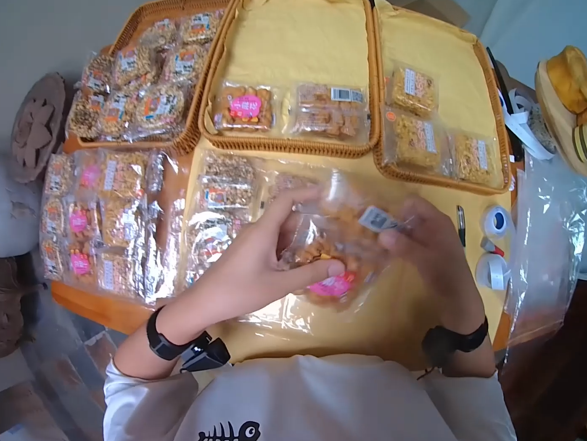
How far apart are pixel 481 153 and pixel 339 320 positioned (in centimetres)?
32.3

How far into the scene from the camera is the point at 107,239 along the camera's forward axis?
30.9 centimetres

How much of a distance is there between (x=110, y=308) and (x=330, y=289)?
0.397m

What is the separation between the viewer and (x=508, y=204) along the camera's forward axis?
1.153ft

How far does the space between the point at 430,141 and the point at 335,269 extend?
215 millimetres

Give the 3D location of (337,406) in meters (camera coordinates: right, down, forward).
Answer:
(0.045, 0.193, 0.214)

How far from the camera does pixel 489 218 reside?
331mm

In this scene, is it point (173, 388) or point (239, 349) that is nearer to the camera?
point (173, 388)

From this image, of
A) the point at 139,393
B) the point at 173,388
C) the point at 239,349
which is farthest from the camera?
the point at 239,349

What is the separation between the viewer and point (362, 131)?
0.324 metres

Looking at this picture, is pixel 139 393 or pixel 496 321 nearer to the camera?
pixel 139 393

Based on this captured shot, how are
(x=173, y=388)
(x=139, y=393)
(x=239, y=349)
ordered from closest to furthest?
1. (x=139, y=393)
2. (x=173, y=388)
3. (x=239, y=349)

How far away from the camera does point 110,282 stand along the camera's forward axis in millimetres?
297

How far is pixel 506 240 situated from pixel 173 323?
19.92 inches

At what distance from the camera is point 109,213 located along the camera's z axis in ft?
1.022

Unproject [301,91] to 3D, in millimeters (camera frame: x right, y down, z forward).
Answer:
(10, -171, 315)

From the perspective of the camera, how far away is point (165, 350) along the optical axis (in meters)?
0.232

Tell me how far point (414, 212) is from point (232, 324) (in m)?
0.280

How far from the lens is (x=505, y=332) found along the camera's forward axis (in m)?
0.338

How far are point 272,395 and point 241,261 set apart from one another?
15.5 centimetres

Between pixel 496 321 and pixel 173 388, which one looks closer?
pixel 173 388

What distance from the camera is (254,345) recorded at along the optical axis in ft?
1.104

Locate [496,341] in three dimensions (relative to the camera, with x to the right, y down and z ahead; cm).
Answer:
(38.8, 23.8, 34.1)
